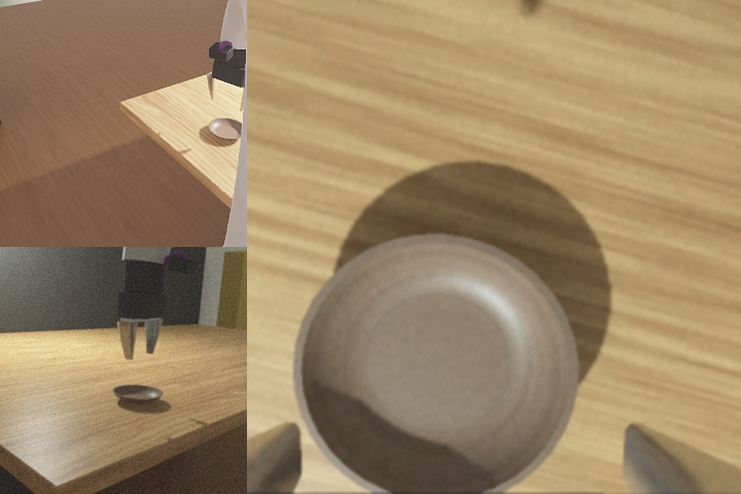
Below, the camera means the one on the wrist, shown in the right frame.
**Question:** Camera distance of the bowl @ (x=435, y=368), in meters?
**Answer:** 0.239 meters

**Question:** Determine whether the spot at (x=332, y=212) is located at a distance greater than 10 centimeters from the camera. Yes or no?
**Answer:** yes

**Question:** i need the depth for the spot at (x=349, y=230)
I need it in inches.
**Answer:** 9.3 inches

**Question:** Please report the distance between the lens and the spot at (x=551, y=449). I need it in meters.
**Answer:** 0.229 meters

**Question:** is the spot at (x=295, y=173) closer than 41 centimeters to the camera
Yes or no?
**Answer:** yes

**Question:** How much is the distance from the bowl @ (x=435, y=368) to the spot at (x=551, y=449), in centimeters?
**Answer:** 5.0 centimeters

